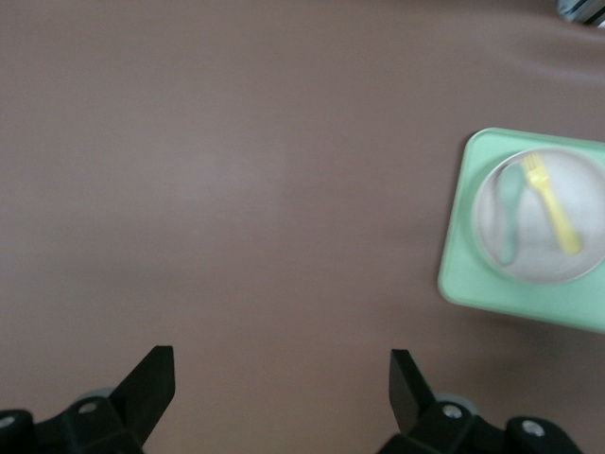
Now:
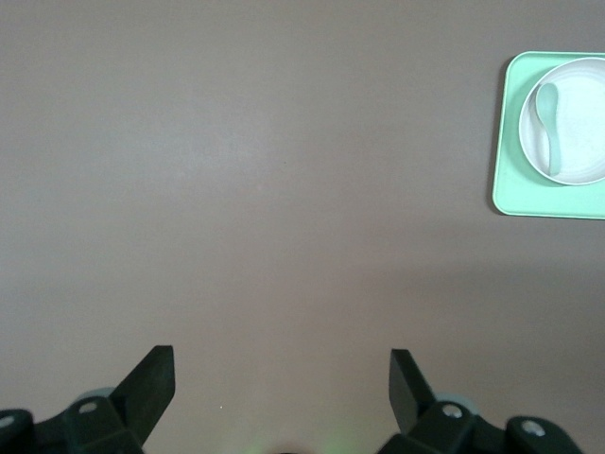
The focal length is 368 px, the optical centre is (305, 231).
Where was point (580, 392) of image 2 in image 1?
out of view
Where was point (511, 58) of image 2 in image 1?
[474, 132]
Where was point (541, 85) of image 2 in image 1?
[507, 165]
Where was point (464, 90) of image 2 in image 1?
[421, 158]
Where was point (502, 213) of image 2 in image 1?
[446, 298]
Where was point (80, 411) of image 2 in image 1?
on the gripper
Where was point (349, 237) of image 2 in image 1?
[276, 295]
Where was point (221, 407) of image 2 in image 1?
out of view
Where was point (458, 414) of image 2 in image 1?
on the gripper
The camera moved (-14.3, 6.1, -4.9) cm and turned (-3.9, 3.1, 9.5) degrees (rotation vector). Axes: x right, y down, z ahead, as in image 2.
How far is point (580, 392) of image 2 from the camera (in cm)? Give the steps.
Match in image 1: out of view, so can't triangulate
Depth ≈ 66.9 cm
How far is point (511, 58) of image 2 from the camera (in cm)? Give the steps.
Match in image 1: (474, 132)
Lens distortion: small
Without the rotation = (474, 132) rotated by (3.9, -3.1, -9.5) degrees = (434, 82)
Disparity in x = 434 − 511 = -77 px
Pixels from centre = 434 − 305 = 129 px
Depth = (focal length × move right − pixels from centre × move ahead) / disparity = (368 × (-14.3) − 129 × (-4.9)) / (-77) = (-5262.4 − (-632.1)) / (-77) = -4630.3 / (-77) = 60.1 cm
